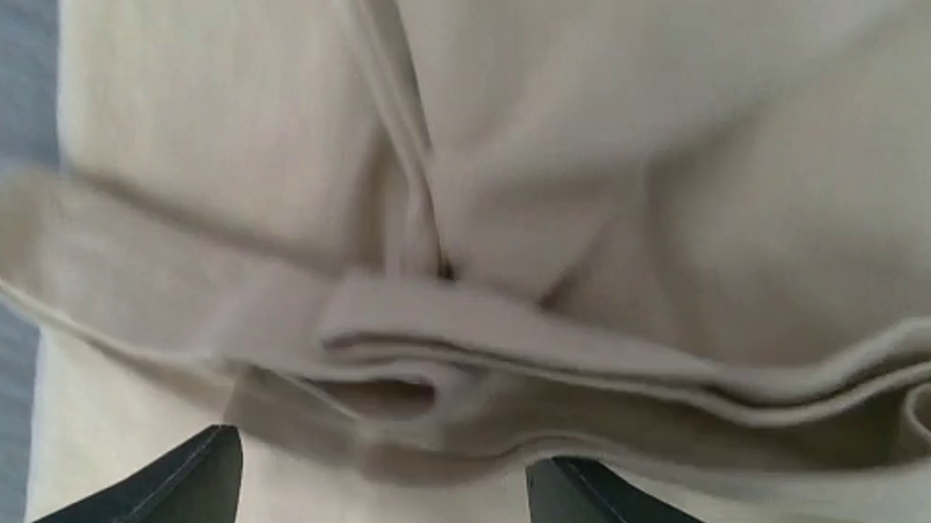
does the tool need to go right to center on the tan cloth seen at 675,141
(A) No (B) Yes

B

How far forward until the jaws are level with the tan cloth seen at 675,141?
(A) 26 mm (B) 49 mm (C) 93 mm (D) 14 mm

A

